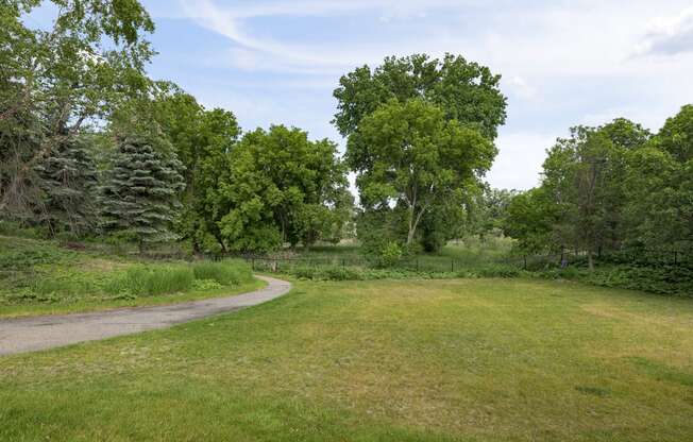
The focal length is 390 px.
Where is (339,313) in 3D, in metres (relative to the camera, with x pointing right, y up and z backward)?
(-0.19, -2.60, -10.80)

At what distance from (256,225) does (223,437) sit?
2774 centimetres

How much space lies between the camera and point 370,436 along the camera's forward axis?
12.7 ft

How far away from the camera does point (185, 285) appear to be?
13461 millimetres

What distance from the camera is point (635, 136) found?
82.4ft

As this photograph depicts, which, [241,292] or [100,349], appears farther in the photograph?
[241,292]

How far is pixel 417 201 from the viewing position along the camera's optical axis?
29.2m

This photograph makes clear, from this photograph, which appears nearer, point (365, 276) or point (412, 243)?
point (365, 276)

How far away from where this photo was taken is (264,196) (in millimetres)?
30438

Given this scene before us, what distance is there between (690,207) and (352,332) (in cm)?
1512

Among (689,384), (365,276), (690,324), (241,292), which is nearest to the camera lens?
(689,384)

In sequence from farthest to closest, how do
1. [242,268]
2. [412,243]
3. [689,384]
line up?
[412,243]
[242,268]
[689,384]

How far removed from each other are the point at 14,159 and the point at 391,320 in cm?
1416

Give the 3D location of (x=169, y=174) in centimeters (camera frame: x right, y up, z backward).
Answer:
(-1179, 308, -2577)

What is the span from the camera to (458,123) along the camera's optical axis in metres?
28.4

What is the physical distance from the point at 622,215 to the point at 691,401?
18.0 m

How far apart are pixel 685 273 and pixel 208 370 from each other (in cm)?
2392

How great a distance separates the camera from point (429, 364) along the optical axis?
21.3 ft

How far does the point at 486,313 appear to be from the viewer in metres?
11.4

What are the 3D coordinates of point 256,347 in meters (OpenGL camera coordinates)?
(-1.66, -2.34, -7.13)

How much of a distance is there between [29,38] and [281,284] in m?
12.7

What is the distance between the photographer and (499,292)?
55.4ft

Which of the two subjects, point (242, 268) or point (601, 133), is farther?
point (601, 133)
